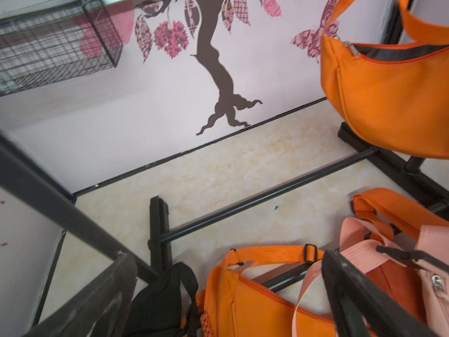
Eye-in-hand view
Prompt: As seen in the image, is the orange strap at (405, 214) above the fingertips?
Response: Yes.

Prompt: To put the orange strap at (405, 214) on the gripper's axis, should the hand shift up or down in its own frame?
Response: Down.

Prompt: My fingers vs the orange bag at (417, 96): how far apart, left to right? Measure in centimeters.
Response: 26.3 cm to the right.

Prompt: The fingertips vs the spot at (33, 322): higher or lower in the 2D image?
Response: Higher.

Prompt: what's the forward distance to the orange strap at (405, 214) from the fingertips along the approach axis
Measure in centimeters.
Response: About 20.0 cm.

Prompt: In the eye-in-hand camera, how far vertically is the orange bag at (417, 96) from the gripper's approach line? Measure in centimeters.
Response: 3.5 cm up.

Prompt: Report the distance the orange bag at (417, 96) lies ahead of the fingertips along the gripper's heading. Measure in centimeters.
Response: About 21.1 cm.

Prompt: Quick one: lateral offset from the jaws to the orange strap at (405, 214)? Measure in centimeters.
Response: 31.6 cm to the right.

